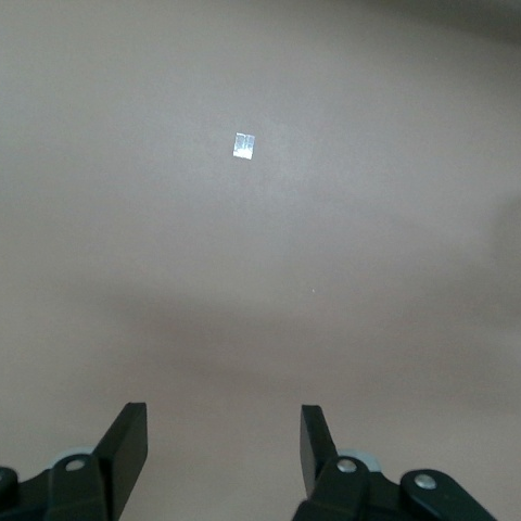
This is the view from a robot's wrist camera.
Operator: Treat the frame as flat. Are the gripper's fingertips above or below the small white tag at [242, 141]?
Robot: Below.
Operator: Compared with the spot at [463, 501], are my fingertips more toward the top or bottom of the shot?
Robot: Top.
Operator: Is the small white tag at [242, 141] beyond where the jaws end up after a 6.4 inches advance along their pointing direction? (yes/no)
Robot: Yes.
